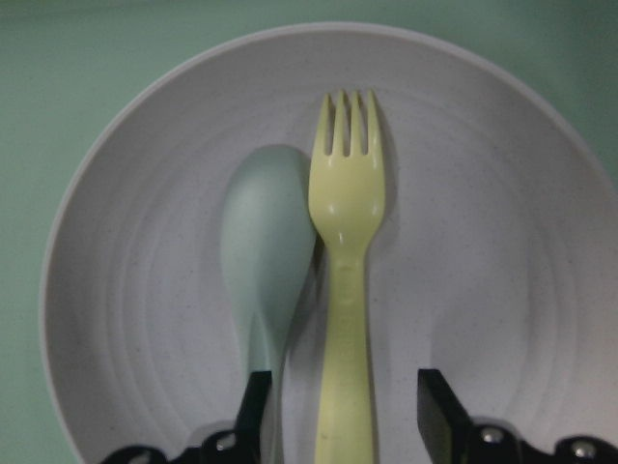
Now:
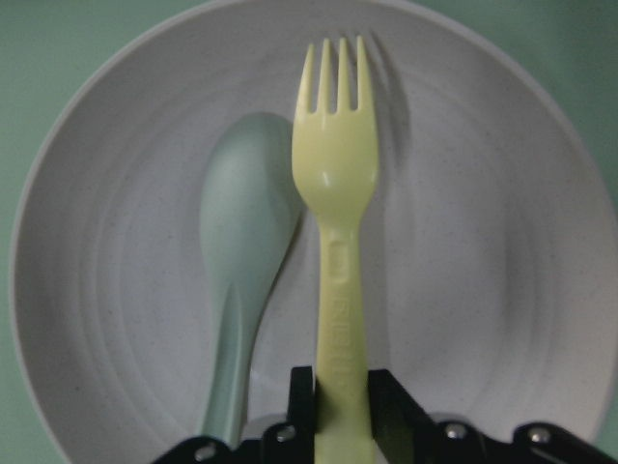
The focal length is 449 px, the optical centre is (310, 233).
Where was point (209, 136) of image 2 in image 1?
[223, 171]
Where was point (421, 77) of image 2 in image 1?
[425, 98]
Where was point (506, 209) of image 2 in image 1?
[520, 218]
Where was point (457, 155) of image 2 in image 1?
[466, 169]
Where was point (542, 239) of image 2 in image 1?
[558, 245]
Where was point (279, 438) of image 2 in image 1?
on the gripper
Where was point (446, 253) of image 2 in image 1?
[465, 266]
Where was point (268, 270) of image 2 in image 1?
[292, 296]
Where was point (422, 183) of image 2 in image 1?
[435, 199]
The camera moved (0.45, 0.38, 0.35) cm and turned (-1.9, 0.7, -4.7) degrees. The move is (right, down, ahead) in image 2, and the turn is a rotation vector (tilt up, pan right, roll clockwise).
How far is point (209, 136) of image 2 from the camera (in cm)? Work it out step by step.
Match in image 1: (223, 171)
Lens distortion: small
Corrected for the turn = (223, 171) rotated by (1.9, -0.7, 4.7) degrees = (223, 148)
Parallax in x = 223 - 209 = 14 px
Pixels from centre = 223 - 310 = -87 px
Depth = (focal length * move right - pixels from centre * move ahead) / parallax = (449 * 0.45 - (-87) * 0.35) / 14 = (202.05 - (-30.45)) / 14 = 232.5 / 14 = 16.6 cm
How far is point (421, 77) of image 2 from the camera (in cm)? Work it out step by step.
Match in image 1: (425, 98)
Lens distortion: small
Corrected for the turn = (425, 98) rotated by (1.9, -0.7, 4.7) degrees = (432, 92)
Parallax in y = 92 - 77 = 15 px
Pixels from centre = 92 - 233 = -141 px
Depth = (focal length * move down - pixels from centre * move ahead) / parallax = (449 * 0.38 - (-141) * 0.35) / 15 = (170.62 - (-49.35)) / 15 = 219.97 / 15 = 14.7 cm
